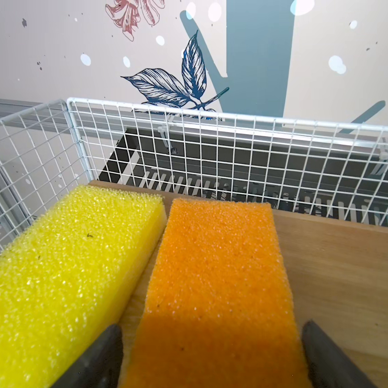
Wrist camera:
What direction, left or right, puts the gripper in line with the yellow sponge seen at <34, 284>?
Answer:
left
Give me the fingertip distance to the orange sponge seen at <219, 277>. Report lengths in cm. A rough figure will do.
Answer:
3cm
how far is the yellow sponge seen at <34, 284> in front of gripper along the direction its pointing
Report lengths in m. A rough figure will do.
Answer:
0.02m
